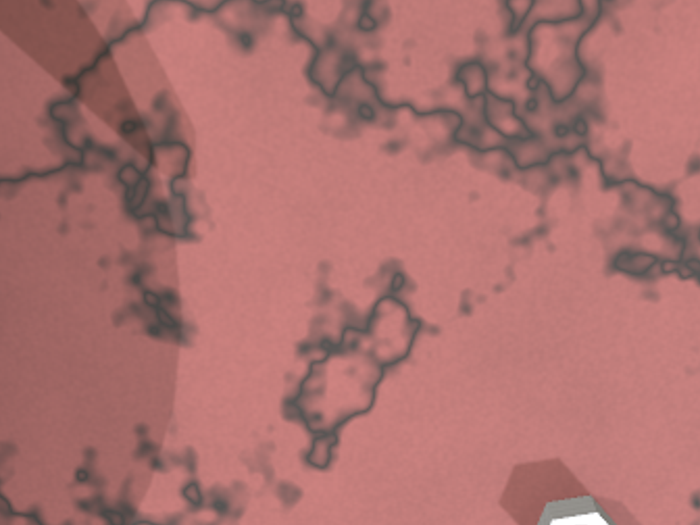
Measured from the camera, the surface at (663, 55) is 14.1 centimeters away.
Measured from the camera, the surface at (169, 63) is 14.2 centimeters away.
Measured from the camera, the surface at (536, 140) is 14.4 centimeters away.
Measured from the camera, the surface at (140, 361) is 15.1 centimeters away.
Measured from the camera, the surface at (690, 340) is 15.0 centimeters away.
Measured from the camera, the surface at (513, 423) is 15.3 centimeters away.
